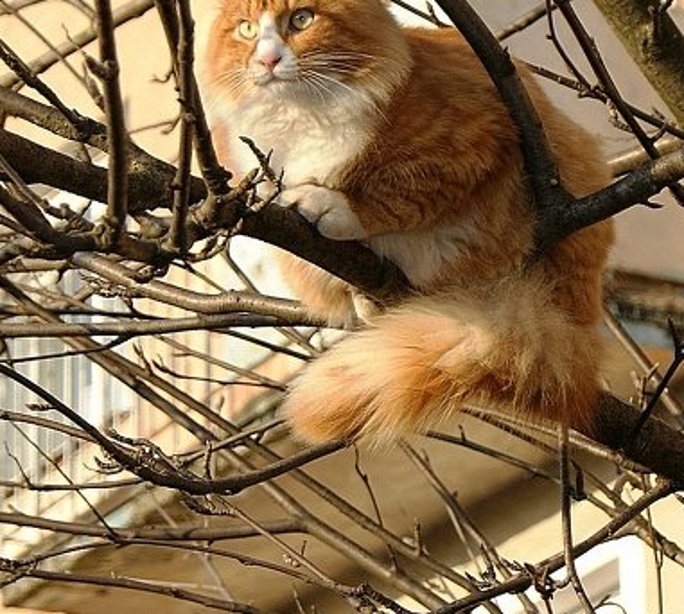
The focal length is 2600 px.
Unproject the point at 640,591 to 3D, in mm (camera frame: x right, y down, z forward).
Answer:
(1079, 1031, 9428)

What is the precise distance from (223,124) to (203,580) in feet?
21.1

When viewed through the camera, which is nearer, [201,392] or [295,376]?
[295,376]

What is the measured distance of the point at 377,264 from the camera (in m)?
4.58

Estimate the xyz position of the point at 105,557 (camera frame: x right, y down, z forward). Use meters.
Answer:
(-0.99, 1.05, 10.93)

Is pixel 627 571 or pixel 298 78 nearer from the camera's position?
pixel 298 78

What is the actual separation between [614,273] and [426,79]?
12.6 feet

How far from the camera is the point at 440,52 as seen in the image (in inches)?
223

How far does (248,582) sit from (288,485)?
95cm

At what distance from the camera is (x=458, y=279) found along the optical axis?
16.7 feet

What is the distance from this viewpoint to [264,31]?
5458mm

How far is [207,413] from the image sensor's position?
606 centimetres

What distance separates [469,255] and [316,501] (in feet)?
19.1

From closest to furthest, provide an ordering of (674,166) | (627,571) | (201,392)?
(674,166), (627,571), (201,392)

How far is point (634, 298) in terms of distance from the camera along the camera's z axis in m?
9.44

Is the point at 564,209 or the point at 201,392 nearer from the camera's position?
the point at 564,209

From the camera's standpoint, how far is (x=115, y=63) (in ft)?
11.4

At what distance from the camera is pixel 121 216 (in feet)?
12.2

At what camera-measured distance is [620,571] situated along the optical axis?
9.64 m

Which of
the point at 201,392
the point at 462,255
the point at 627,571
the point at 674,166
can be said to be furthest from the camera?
the point at 201,392

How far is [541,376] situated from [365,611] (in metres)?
0.99

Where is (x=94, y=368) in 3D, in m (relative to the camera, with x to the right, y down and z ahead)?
(-1.12, 0.28, 11.80)

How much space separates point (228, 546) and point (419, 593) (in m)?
4.40
